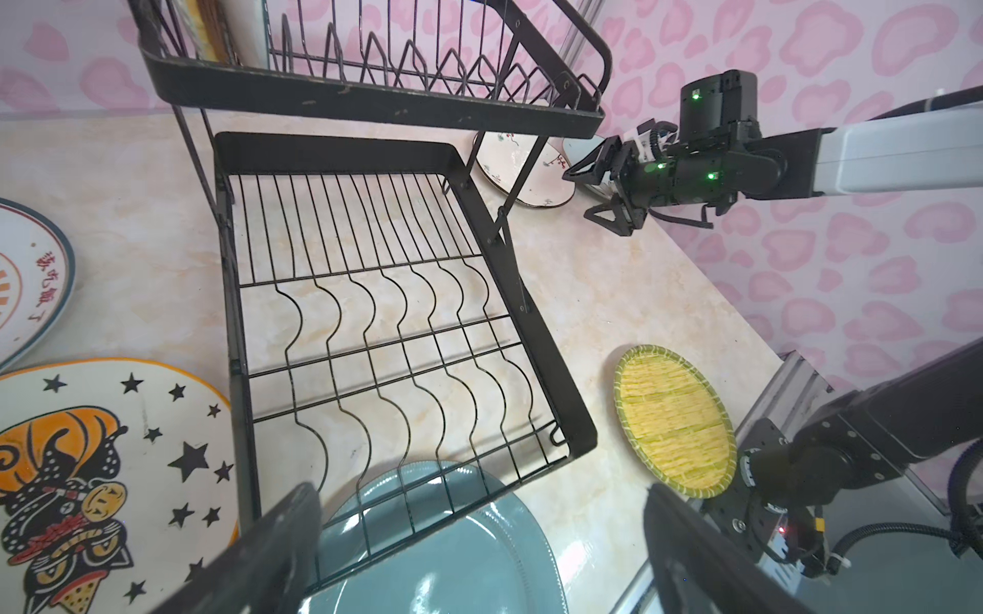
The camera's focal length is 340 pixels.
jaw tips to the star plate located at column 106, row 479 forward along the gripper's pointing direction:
109 mm.
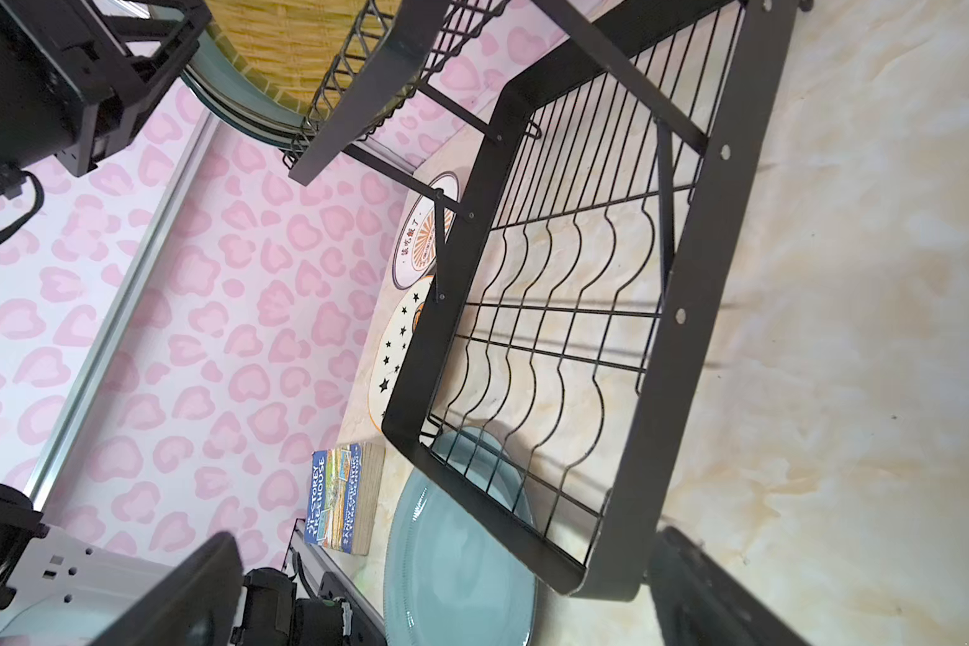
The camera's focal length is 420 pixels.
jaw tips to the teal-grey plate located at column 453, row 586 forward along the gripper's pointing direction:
175 mm.
